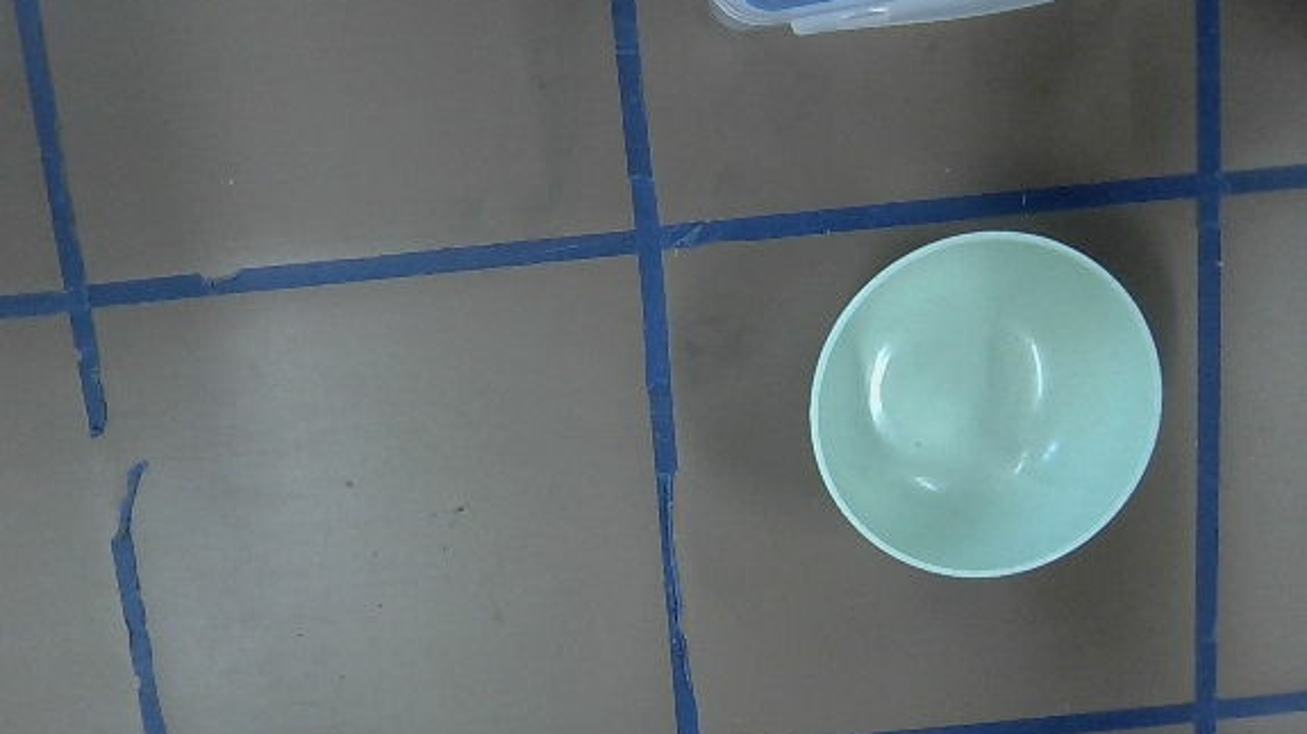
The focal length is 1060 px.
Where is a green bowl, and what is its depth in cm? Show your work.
Pixel: (989, 385)
Edge pixels: (985, 232), (985, 576)
Apparent size = 576 - 232 = 344 px
Physical size ≈ 13.5 cm
Distance = focal length * physical size / apparent size = 1060 * 13.5 / 344 = 41.6 cm
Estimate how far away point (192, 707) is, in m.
0.49
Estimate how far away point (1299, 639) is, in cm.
48.4
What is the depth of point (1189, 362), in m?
0.46
